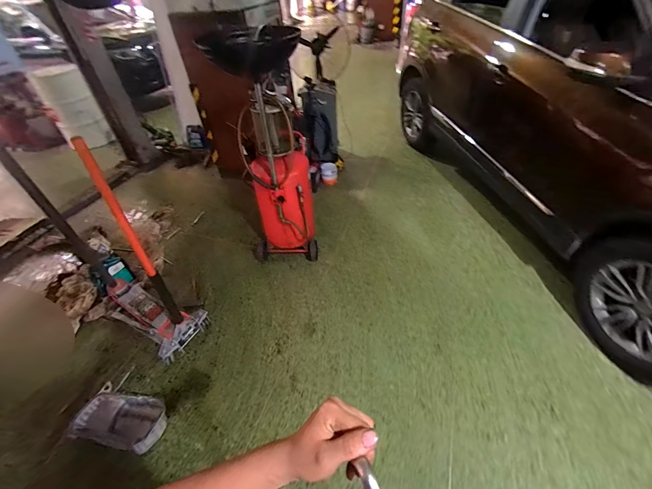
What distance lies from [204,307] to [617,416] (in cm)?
207.2

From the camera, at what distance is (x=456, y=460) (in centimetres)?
128.7

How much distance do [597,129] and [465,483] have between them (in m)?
2.209

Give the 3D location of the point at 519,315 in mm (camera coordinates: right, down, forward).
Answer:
(1081, 400, 1761)

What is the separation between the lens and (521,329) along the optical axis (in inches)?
66.82

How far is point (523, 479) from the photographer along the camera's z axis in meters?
1.242

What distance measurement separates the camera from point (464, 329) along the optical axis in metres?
1.701

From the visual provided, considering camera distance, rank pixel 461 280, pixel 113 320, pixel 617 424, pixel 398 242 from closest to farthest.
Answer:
pixel 617 424, pixel 113 320, pixel 461 280, pixel 398 242

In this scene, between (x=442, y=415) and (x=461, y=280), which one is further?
(x=461, y=280)

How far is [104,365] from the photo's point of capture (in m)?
1.533

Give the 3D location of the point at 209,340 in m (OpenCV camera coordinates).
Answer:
(-0.619, 0.511, 1.670)

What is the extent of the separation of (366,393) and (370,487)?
1.287m

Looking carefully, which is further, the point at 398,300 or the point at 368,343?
the point at 398,300

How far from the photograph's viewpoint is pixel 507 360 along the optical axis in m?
1.559

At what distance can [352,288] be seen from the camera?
6.442ft

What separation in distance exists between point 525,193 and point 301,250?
1.500m

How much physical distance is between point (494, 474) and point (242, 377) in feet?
3.768

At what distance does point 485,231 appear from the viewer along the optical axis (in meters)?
2.240

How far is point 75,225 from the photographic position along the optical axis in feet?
7.082

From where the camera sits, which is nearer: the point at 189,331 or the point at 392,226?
the point at 189,331

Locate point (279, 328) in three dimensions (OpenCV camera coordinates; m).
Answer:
(-0.257, 0.469, 1.755)

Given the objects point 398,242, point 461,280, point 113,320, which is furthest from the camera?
point 398,242

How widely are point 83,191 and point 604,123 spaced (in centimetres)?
358.6
